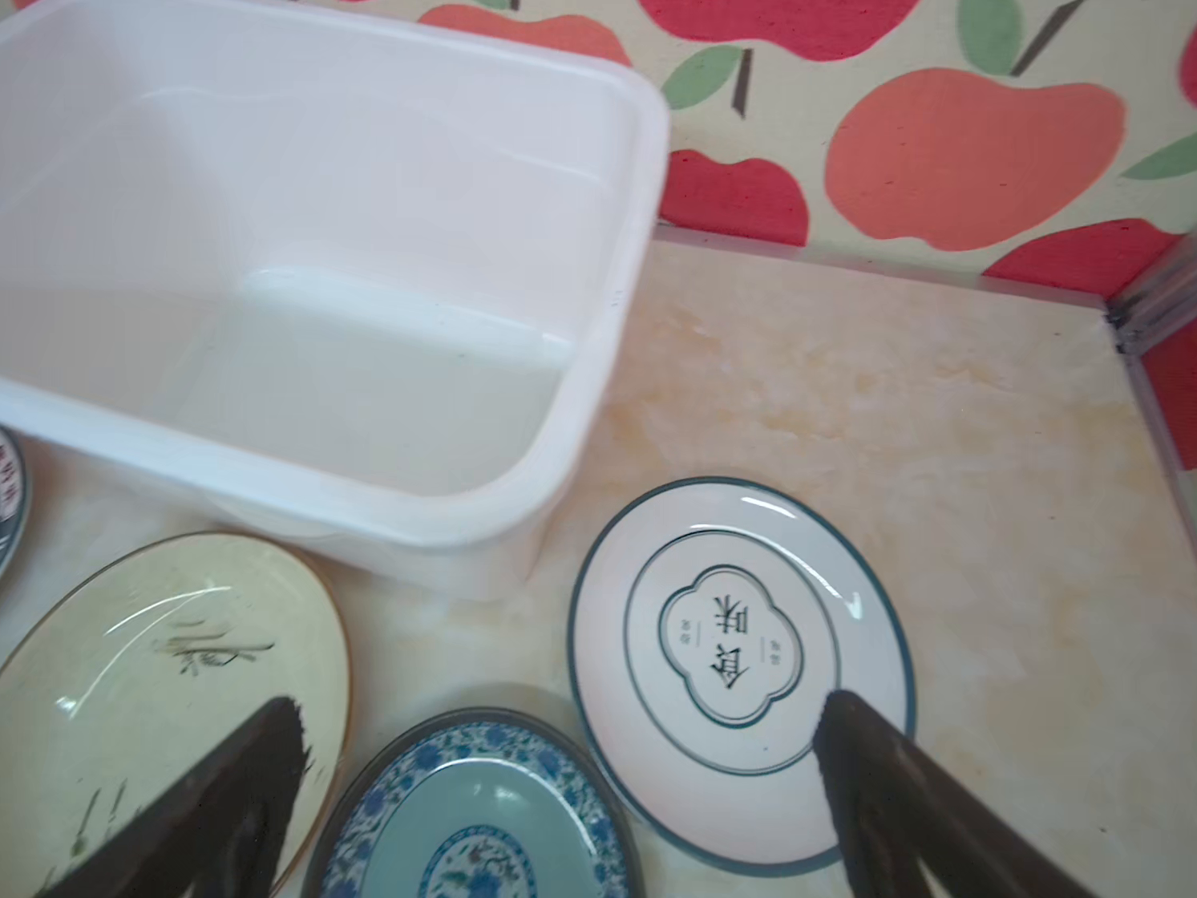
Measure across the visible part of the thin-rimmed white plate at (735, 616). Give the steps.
Real size ~ 18.6 cm
Edge pixels: (646, 817), (823, 520)
Apparent size = sqrt((823 - 646)**2 + (817 - 520)**2) = 346 px
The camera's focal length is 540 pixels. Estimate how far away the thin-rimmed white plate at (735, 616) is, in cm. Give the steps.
Distance = focal length * real size / apparent size = 540 * 18.6 / 346 = 29.0 cm
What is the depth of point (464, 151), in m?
0.323
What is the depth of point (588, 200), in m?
0.323
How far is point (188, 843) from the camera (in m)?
0.070
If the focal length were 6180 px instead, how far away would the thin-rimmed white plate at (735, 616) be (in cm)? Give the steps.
Distance = focal length * real size / apparent size = 6180 * 18.6 / 346 = 332.2 cm
